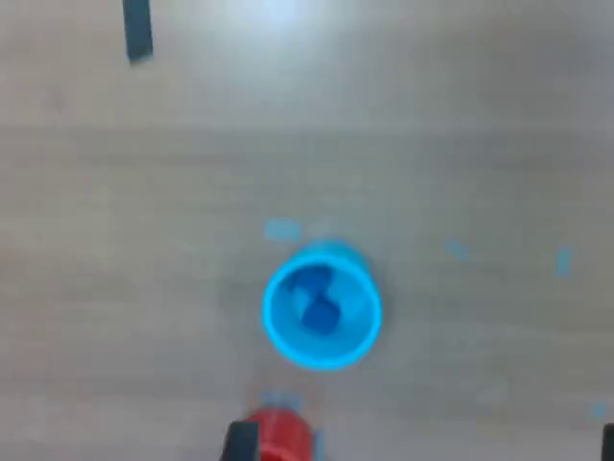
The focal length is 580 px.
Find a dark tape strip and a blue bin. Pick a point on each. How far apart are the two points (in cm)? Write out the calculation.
Dark tape strip: at (137, 16), depth ≈ 50.2 cm
Blue bin: at (322, 330), depth ≈ 53.6 cm
Difference across the image ≈ 31.5 cm
Depth difference = 53.6 − 50.2 = 3.4 cm
Total distance = √(difference across the image² + depth difference²) = √(31.5² + 3.4²) = 31.7 cm
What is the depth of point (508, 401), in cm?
57.1
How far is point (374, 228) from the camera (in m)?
0.54
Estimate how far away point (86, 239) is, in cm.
56.8
